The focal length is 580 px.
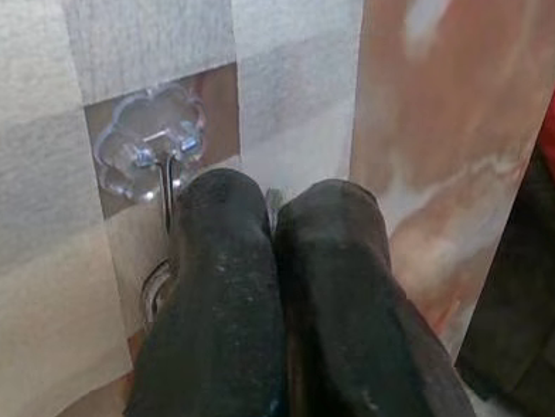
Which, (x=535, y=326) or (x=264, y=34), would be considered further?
(x=535, y=326)

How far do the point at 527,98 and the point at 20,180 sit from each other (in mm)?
176

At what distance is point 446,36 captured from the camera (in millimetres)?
152

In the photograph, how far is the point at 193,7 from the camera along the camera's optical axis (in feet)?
0.30

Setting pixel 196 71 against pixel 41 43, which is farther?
pixel 196 71

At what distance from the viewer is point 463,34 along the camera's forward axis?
157mm

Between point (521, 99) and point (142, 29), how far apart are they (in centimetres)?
15.3

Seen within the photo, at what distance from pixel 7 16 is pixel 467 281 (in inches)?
8.45

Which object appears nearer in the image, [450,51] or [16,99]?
[16,99]

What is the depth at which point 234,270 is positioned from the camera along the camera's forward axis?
0.246 feet

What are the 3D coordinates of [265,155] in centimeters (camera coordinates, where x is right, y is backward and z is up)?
(-0.3, -12.0, 1.1)

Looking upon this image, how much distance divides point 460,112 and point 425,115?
0.02m

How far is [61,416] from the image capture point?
0.363 feet

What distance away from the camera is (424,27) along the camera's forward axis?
0.14 meters

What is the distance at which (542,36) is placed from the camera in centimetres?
18.9

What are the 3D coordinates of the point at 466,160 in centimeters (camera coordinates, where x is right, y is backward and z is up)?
(6.1, -19.0, 1.6)

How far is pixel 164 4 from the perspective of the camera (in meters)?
0.09
